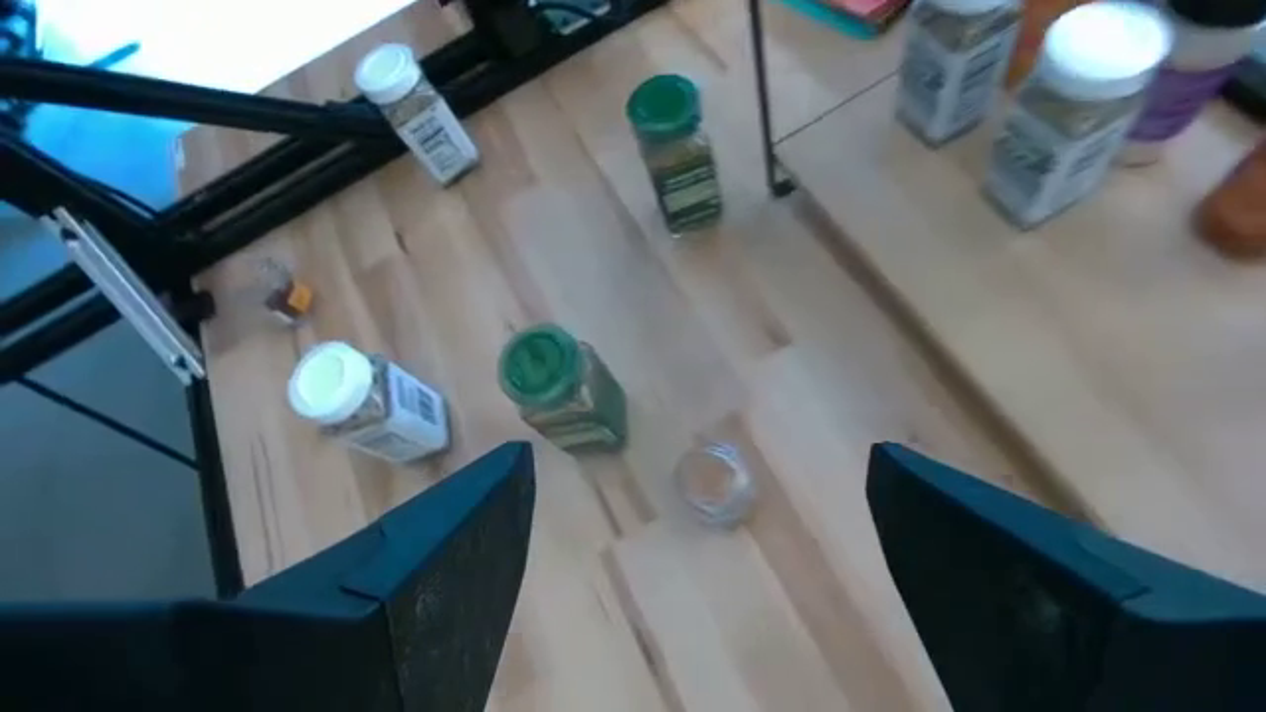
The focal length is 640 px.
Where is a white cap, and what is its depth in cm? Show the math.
Pixel: (331, 378)
Opposite edges: (307, 417), (353, 348)
Apparent span = √((353 − 307)² + (417 − 348)²) = 83 px
Physical span ≈ 4.5 cm
Distance = focal length × physical span ÷ apparent span = 640 × 4.5 ÷ 83 = 34.7 cm
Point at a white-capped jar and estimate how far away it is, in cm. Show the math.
Pixel: (376, 408)
Opposite edges: (295, 366), (448, 442)
Apparent span = √((448 − 295)² + (442 − 366)²) = 171 px
Physical span ≈ 10.8 cm
Distance = focal length × physical span ÷ apparent span = 640 × 10.8 ÷ 171 = 40.4 cm
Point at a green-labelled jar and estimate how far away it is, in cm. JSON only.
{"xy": [564, 392], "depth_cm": 32.0}
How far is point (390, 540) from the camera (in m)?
0.070
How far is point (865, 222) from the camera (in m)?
0.386
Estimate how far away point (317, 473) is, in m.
0.459
